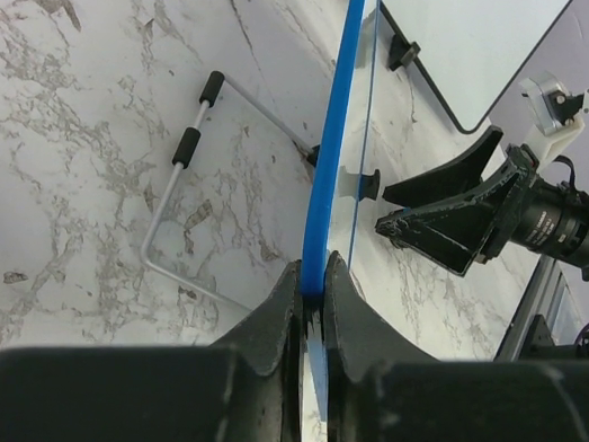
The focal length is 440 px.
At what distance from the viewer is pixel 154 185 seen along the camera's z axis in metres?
0.269

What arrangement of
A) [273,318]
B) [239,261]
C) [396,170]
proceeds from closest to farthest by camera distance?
[273,318], [239,261], [396,170]

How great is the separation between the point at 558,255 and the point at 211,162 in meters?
0.292

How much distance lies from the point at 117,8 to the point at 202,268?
17.2 centimetres

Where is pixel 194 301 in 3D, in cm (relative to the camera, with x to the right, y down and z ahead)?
(-6.0, 4.8, 26.8)

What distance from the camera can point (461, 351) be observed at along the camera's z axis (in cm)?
47.4

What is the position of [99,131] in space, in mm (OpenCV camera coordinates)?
(-109, -51, 253)

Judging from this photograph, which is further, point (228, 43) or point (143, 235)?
point (228, 43)

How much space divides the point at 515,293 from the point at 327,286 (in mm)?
602

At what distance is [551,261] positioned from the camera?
787 mm

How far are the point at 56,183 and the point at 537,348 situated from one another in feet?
1.985

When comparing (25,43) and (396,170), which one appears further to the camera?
(396,170)

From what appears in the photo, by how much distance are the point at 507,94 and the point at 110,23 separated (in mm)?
693

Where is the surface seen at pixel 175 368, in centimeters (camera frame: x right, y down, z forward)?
(-1.0, 1.2, 3.8)

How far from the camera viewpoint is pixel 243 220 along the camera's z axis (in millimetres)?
309

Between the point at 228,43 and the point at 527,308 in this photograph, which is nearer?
the point at 228,43

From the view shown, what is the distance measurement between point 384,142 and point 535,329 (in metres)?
0.382

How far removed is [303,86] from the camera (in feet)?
1.300

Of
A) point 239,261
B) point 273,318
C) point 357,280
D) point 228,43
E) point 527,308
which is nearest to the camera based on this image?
point 273,318

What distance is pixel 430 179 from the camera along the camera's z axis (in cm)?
41.3

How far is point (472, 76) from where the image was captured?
56.2 cm

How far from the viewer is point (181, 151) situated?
0.282 meters

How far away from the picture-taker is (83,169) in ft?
0.792
